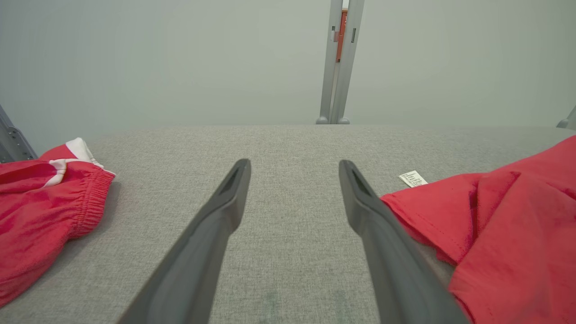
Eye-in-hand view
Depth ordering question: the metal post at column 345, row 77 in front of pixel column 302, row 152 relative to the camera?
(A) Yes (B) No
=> (B)
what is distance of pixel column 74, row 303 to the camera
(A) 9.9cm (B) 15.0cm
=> (B)
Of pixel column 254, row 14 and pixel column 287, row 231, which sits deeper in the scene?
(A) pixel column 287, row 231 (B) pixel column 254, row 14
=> (B)
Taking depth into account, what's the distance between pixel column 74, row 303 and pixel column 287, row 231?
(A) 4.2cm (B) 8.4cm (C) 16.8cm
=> (C)
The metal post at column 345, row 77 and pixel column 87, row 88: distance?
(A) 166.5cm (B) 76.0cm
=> (B)
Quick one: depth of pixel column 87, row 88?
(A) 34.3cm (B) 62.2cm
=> (B)
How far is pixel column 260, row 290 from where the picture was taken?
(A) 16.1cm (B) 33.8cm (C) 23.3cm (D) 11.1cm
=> (A)
